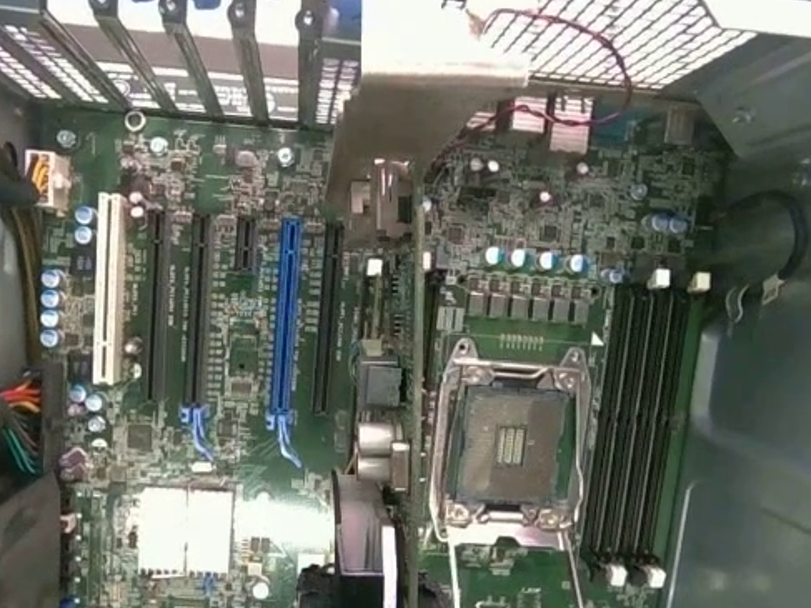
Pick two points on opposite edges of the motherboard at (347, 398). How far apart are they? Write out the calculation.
Actual size ≈ 30.3 cm
Endpoints: (68, 396), (686, 401)
Size in pixels = √((686 − 68)² + (401 − 396)²) = 618 px
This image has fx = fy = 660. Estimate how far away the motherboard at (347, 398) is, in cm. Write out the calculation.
Depth = focal length × actual size / size in pixels = 660 × 30.3 / 618 = 32.4 cm
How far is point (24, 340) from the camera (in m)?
0.31
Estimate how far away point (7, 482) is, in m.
0.27
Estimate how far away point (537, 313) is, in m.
0.32
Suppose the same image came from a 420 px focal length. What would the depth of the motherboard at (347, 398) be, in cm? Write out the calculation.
Depth = focal length × actual size / size in pixels = 420 × 30.3 / 618 = 20.6 cm
